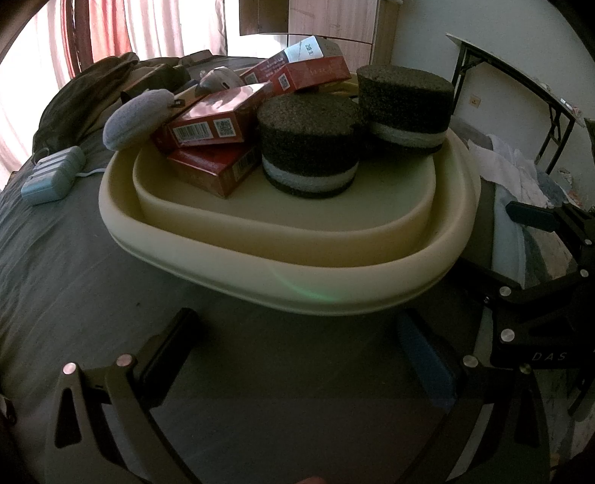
Prompt: For this image, determine the depth of the spot at (381, 328).
Response: approximately 4.3 in

Prompt: I'm trying to tell which is farther from the camera, the spot at (337, 440) or the spot at (158, 323).
Response: the spot at (158, 323)

Prompt: Give me the range from the camera to the spot at (173, 403).
Response: approximately 3.2 in

Prompt: What is the distance between the camera and the spot at (289, 362)?
Response: approximately 3.9 in

Prompt: How far back from the lens is the spot at (227, 392)?
Response: approximately 3.5 in

Prompt: Give me the range from the camera to the spot at (196, 404).
Response: approximately 3.3 in

